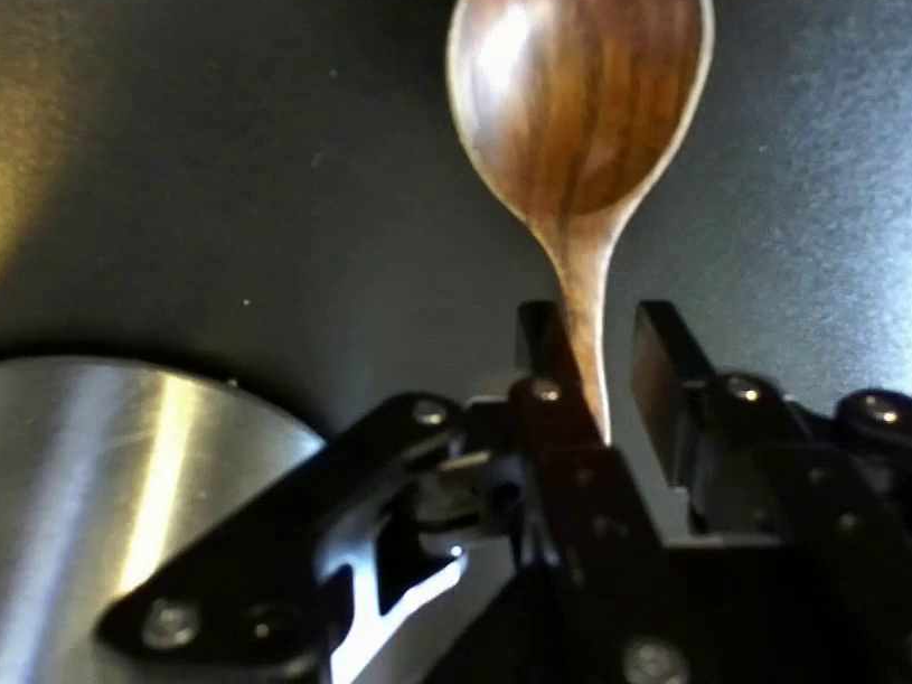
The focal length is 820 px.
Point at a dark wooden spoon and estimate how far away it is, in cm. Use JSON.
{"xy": [583, 57], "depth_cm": 13.1}
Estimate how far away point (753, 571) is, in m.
0.092
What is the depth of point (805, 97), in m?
0.151
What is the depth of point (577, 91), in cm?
13.5
